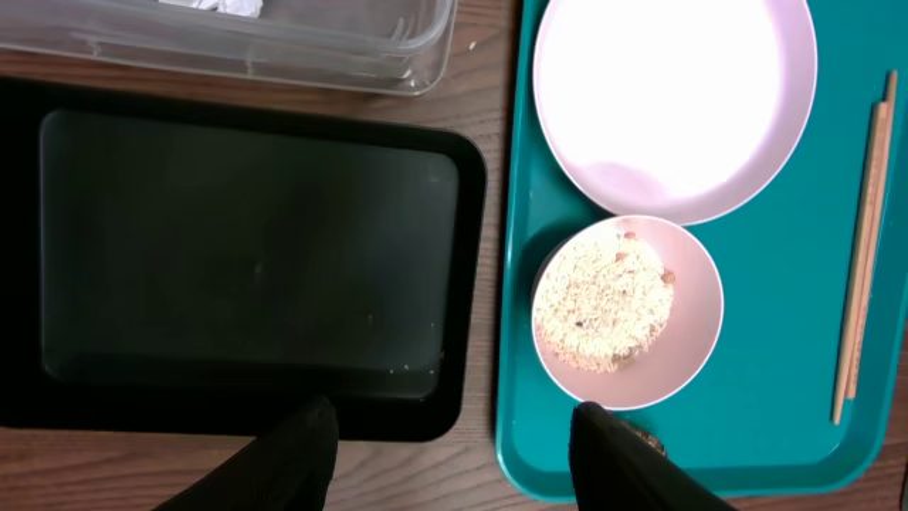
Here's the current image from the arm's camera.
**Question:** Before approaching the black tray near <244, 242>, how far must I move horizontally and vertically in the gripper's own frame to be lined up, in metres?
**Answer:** 0.131 m left, then 0.046 m down

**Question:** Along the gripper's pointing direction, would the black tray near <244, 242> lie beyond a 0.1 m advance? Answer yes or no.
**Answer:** yes

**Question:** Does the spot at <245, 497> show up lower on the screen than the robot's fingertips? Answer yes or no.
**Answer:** yes

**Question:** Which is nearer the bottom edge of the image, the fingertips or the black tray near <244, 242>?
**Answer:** the fingertips

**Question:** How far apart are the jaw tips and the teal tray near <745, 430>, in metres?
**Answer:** 0.354 m

